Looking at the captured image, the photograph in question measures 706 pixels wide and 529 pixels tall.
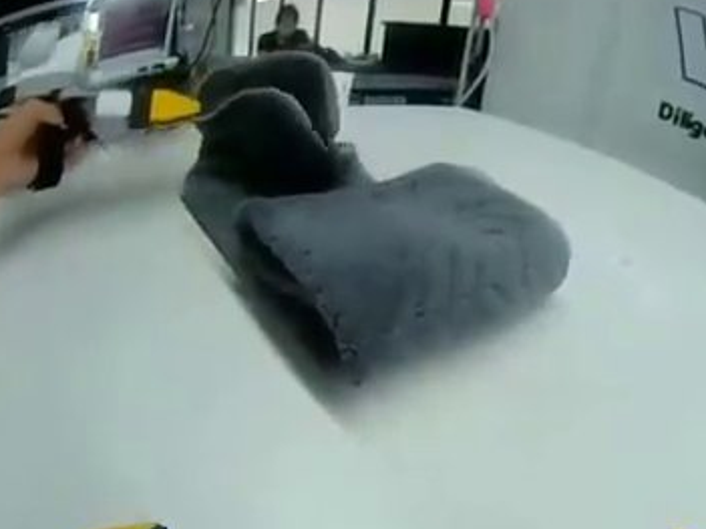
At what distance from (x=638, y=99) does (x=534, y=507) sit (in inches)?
103.16

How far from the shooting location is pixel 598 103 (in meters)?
2.135

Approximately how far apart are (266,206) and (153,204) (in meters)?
0.205

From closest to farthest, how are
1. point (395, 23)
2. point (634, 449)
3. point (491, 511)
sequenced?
point (491, 511) → point (634, 449) → point (395, 23)

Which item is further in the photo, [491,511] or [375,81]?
[375,81]

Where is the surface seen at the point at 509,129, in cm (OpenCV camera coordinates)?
(34.4, -31.9, 89.3)

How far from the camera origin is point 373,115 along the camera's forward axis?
0.840 m

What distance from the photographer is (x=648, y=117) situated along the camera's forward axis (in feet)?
6.328

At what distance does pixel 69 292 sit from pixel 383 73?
8.213 ft

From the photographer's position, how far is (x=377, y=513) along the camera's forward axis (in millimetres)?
131

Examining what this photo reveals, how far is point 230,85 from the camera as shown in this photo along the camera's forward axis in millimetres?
353

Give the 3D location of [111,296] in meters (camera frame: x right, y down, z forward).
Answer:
(-0.158, 0.014, 0.246)

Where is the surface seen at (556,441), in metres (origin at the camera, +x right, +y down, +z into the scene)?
(0.089, 0.076, 0.160)

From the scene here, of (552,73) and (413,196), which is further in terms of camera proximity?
(552,73)

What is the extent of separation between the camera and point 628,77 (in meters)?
1.938

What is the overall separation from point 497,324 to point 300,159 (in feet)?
0.635

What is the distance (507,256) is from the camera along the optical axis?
220 millimetres

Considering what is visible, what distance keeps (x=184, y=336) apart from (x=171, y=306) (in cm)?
3.3

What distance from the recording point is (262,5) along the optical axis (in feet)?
17.193

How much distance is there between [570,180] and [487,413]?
1.646 feet

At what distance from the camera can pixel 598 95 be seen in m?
2.116

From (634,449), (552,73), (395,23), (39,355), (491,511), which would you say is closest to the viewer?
(491,511)

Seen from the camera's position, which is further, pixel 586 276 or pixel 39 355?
pixel 586 276
